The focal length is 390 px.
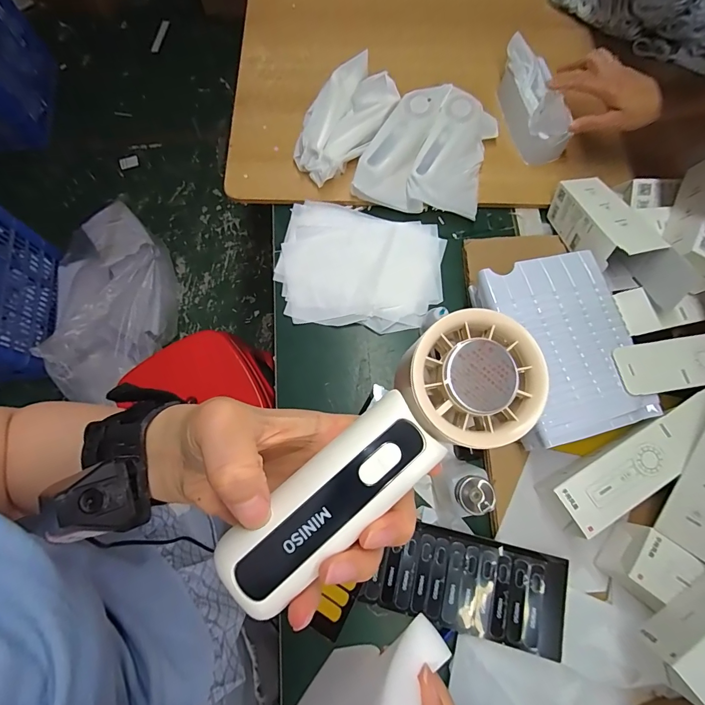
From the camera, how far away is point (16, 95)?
1319 mm

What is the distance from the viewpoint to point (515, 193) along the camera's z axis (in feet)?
2.163

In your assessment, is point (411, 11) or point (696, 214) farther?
point (411, 11)

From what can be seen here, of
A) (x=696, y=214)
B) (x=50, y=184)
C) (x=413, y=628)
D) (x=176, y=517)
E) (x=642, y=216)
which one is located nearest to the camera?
(x=413, y=628)

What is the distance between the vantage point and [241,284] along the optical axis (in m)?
1.391

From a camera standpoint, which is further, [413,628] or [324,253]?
[324,253]

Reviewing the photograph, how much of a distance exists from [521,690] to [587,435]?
0.309 meters

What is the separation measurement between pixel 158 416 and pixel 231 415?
3.68 inches

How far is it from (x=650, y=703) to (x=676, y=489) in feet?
0.857

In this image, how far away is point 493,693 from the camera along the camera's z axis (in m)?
0.461

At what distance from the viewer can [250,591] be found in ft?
0.492

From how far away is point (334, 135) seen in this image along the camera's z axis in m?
0.632

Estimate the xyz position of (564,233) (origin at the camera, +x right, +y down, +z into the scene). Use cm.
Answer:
(33.2, -18.6, 61.4)

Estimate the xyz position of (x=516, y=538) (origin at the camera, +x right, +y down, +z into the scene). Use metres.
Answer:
(0.210, 0.238, 0.500)

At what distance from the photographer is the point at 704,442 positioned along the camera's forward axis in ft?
1.484

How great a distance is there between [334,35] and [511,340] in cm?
79.4

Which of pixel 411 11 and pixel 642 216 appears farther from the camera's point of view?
pixel 411 11

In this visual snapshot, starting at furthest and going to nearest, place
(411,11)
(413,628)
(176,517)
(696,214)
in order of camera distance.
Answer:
(411,11) > (696,214) > (176,517) > (413,628)

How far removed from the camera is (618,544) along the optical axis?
0.489 meters

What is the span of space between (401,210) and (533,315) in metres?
0.274

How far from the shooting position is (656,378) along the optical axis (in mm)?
481

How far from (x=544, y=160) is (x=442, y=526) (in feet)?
2.005

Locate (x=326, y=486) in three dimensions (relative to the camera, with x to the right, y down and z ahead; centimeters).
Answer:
(-1.0, 5.4, 15.9)
